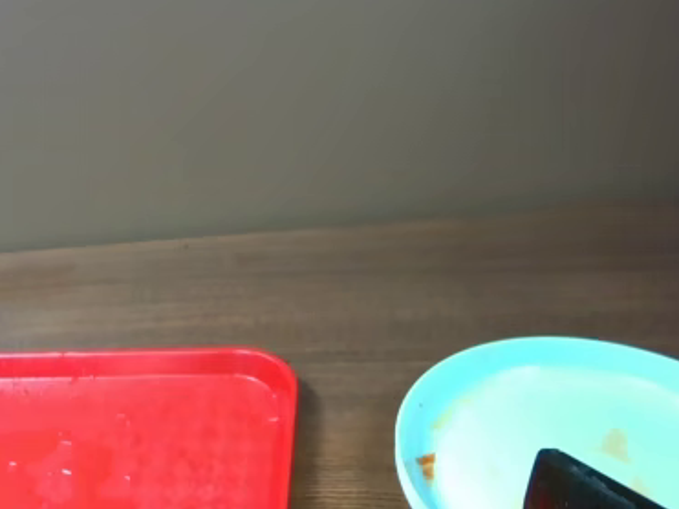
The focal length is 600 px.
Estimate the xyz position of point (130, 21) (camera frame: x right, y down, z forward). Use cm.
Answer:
(-19.5, -21.9, 53.2)

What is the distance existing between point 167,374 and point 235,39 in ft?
1.052

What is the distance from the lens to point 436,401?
0.352m

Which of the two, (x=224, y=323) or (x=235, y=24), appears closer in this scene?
(x=224, y=323)

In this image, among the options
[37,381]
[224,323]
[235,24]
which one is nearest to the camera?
[37,381]

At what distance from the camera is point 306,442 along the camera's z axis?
35.1cm

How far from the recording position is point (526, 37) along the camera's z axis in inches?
22.44

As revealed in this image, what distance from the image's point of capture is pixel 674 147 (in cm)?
62.8

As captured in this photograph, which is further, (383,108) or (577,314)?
(383,108)

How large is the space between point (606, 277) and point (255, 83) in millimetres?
347

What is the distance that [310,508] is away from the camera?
0.307 meters

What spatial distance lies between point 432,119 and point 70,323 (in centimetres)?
38.8

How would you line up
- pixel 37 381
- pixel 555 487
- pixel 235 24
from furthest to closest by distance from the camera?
pixel 235 24 > pixel 37 381 > pixel 555 487

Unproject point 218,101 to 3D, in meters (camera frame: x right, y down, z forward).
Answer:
(-0.119, -0.150, 0.572)

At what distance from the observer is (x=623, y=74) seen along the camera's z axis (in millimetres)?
592

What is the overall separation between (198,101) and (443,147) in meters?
0.246

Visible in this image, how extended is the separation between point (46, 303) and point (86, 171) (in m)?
0.157

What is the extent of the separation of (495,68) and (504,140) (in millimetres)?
70

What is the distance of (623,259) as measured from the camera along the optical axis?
53.2cm

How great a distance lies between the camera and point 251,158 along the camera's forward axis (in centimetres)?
60.1

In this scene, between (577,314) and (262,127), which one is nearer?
(577,314)

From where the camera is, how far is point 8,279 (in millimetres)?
558

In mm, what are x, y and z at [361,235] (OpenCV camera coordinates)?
(19, -19, 602)
